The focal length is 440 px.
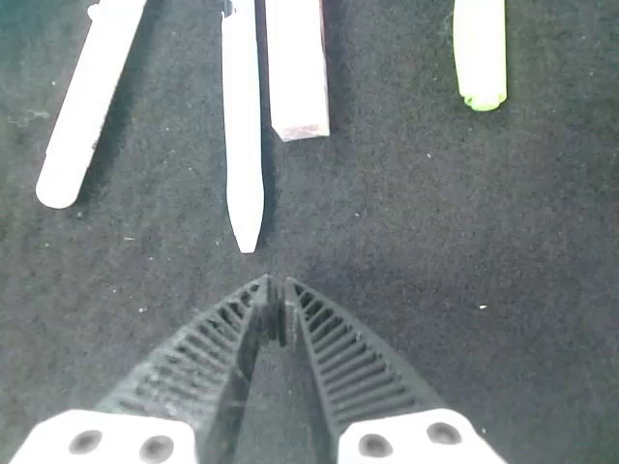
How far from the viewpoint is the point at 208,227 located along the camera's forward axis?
0.145m

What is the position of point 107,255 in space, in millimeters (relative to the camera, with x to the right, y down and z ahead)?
(-65, 10, 146)

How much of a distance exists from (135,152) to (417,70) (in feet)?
0.323

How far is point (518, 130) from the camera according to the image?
0.143 m

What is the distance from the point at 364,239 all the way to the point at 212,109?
6.7 cm

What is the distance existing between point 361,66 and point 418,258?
6.7 centimetres

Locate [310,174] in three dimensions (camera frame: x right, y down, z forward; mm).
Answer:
(2, -17, 145)

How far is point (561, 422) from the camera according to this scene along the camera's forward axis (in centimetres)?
13.4

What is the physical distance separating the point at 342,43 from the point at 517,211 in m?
0.080

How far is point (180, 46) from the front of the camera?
15.2 centimetres

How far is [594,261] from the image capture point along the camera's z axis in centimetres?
13.8

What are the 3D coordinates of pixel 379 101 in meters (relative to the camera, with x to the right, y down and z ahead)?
(0.025, -0.042, 0.146)

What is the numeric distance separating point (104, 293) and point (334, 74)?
0.346 feet

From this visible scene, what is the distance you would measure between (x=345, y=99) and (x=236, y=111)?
0.120 feet

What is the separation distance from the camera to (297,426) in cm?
13.8

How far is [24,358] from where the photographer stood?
0.144 metres

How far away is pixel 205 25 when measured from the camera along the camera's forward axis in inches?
5.98

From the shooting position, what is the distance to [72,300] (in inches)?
5.72
